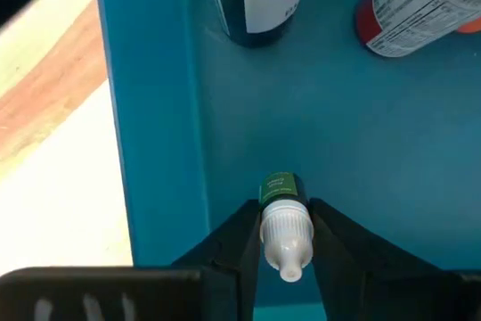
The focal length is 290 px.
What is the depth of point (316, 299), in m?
0.150
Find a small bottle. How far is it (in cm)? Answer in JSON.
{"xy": [255, 19], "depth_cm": 10.0}
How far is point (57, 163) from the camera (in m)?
0.139
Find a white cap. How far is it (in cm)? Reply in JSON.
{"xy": [287, 227], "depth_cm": 8.7}
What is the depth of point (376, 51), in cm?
12.7
